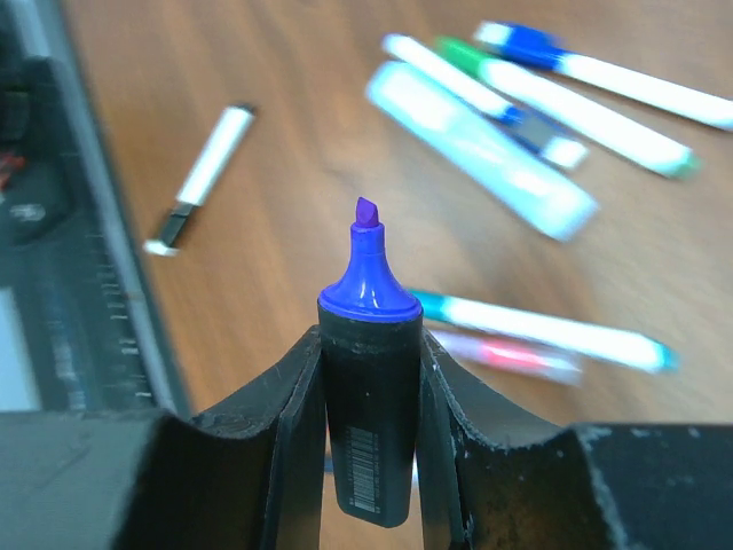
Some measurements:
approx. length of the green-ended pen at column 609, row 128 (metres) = 0.13
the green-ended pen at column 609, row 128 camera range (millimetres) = 188
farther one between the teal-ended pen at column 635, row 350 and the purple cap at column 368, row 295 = teal-ended pen
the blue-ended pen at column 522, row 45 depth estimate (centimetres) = 20
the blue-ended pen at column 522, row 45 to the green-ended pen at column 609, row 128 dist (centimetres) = 5
